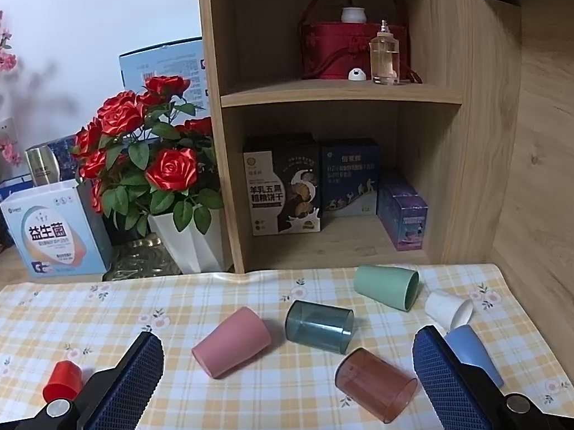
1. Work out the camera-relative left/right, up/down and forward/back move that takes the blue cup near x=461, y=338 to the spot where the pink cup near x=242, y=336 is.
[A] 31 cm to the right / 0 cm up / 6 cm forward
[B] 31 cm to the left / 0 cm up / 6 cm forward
[B]
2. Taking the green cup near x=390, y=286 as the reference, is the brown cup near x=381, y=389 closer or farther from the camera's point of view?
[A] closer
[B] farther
[A]
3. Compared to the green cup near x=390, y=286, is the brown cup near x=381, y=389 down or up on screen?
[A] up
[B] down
[B]
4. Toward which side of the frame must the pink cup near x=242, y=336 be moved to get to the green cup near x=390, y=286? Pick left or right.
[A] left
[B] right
[B]
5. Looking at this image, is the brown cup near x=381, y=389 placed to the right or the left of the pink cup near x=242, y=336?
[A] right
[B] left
[A]
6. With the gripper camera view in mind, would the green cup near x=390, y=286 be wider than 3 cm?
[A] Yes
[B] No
[A]
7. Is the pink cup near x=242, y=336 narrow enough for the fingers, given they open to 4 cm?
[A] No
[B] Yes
[A]
